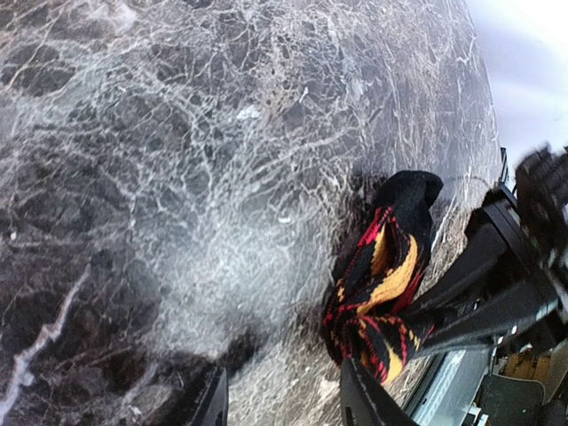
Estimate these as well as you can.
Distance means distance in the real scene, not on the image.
A straight line from the spot at (343,377) to the spot at (125,188) would be 8.8 centimetres long.
The distance of the spot at (74,227) from the spot at (508,90) is about 60.3 centimetres.
The distance from the camera to the spot at (125,188) is 7.5 centimetres.
Seen from the camera, the spot at (343,377) lies at a depth of 8.9 centimetres.
Measured from the camera, the spot at (74,227) is 6.6 centimetres away.
From the camera, the spot at (242,205) is more distant than the spot at (62,373) by 3.7 centimetres.
The spot at (508,90) is farther from the camera than the spot at (532,161) by 31.9 centimetres.
The real-world distance between the spot at (242,205) and the spot at (62,373) is approximately 7.7 centimetres.
